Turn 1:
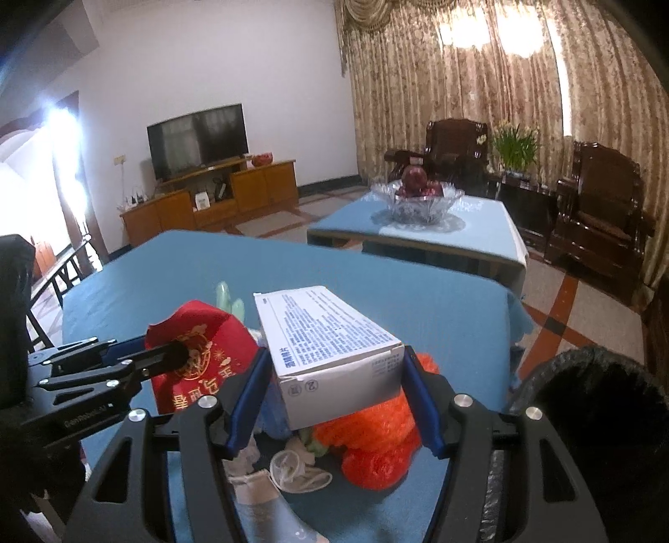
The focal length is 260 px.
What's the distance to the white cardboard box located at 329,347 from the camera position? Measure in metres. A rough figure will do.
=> Roughly 0.11 metres
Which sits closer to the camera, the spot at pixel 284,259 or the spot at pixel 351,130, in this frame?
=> The spot at pixel 284,259
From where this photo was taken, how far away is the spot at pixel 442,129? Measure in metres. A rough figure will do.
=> Roughly 2.22 metres
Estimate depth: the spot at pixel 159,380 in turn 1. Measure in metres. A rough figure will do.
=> Roughly 0.14 metres
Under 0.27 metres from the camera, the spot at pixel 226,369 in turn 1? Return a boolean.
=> True
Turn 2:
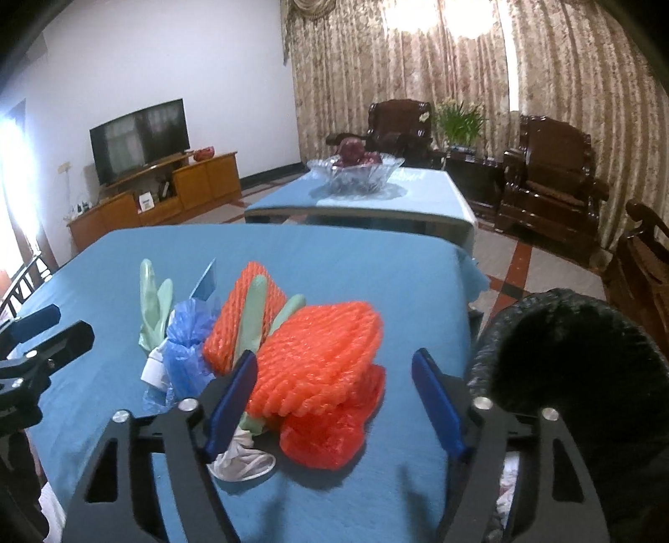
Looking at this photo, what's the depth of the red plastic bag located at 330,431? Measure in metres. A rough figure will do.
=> Roughly 0.14 metres
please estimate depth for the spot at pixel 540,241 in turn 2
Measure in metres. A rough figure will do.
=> Roughly 1.42 metres
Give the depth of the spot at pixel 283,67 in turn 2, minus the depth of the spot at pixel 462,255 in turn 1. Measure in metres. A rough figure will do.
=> 2.26 metres
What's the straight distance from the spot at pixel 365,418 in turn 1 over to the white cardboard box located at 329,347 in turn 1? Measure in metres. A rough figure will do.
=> Roughly 0.08 metres
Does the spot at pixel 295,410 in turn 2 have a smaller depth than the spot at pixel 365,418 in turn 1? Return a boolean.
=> True
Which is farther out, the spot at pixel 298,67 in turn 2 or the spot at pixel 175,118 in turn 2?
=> The spot at pixel 298,67 in turn 2
